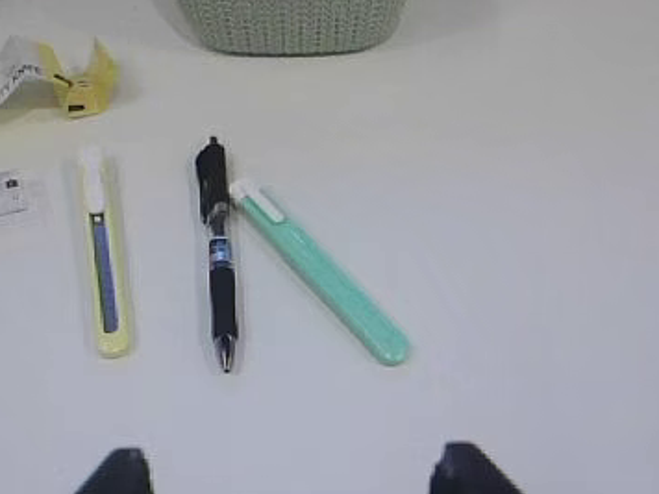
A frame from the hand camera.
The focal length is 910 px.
distance from fingertips to the knife seen at (108, 254)?
32.0 centimetres
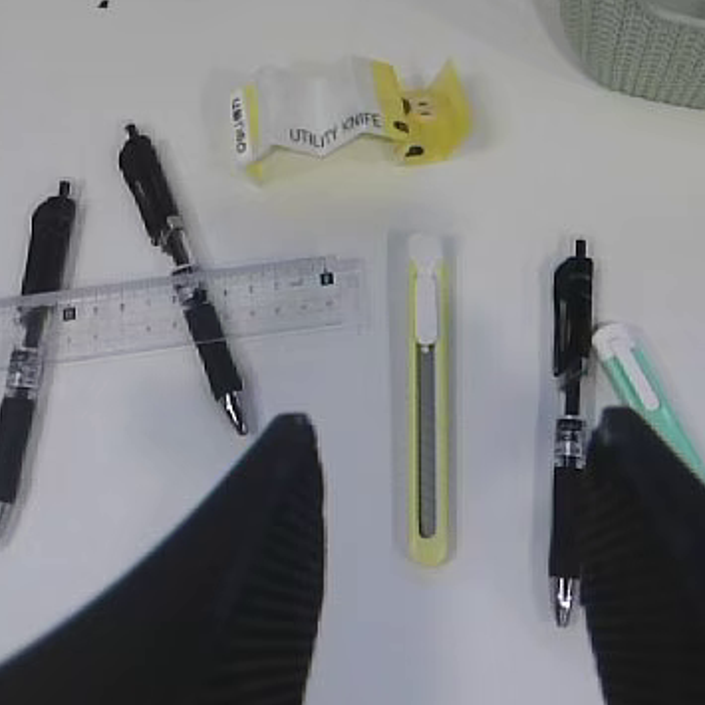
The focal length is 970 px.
distance from fingertips to the teal pen seen at (652, 398)?
25.8 centimetres
